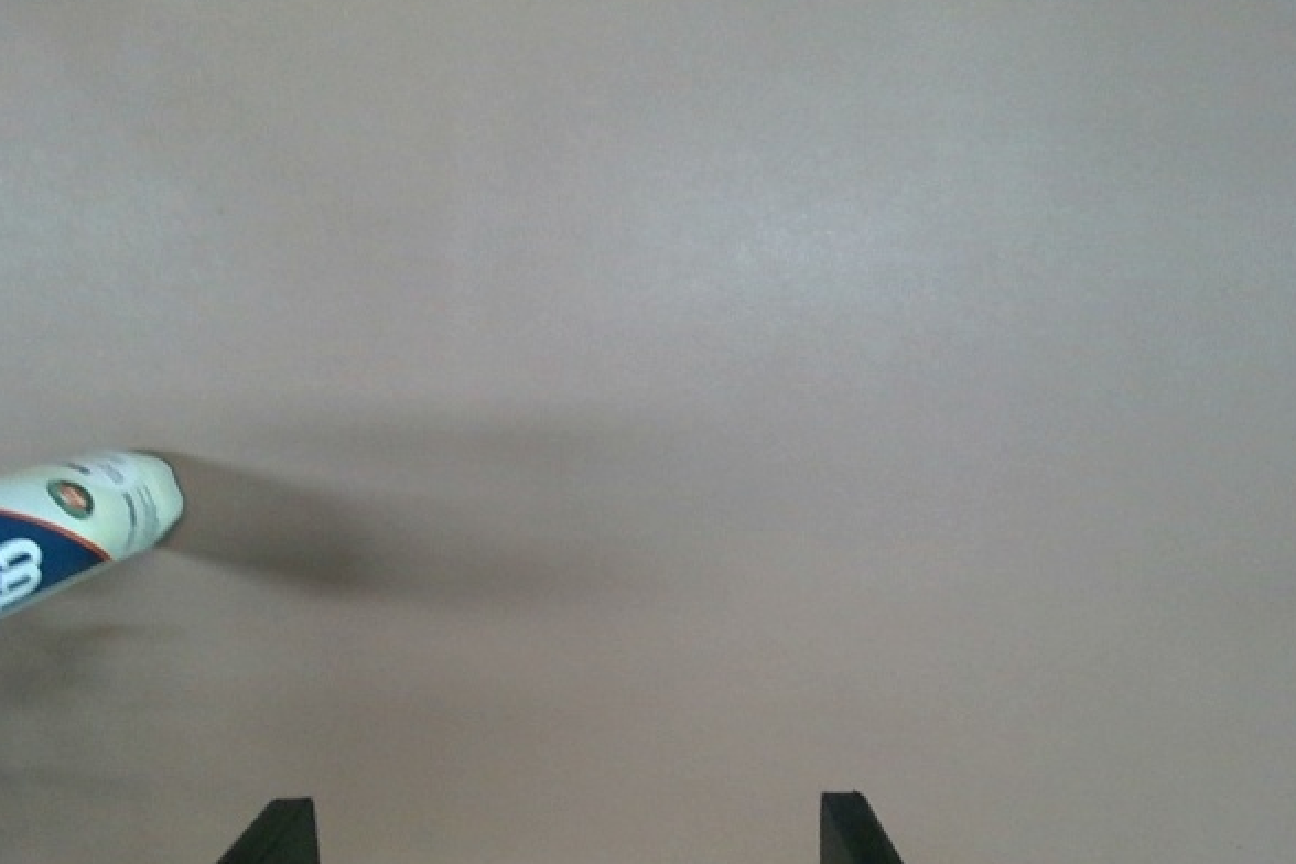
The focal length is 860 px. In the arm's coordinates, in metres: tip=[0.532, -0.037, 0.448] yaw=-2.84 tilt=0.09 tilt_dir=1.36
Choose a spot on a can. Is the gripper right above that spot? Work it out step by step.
Can: pixel (1, 541)
Spot straight below the gripper: (634, 457)
Offset right in the image: about -0.324 m
Offset up in the image: about -0.012 m
Image right, in the arm's axes = (cos(yaw), sin(yaw)) = (cos(-2.84), sin(-2.84)) = (-0.955, -0.297)
Image up, in the arm's axes = (-sin(yaw), cos(yaw)) = (0.297, -0.955)
Move = offset right * image right + offset up * image up = -0.324 * (-0.955, -0.297) + (-0.012) * (0.297, -0.955) = (0.306, 0.108) m
New position = tip + move = (0.532, -0.037) + (0.306, 0.108) = (0.838, 0.071) m
Length of the move = sqrt(0.306^2 + 0.108^2) = 0.324 m
Lined up (within 0.02 m)? 0.324 >= 0.02, so no
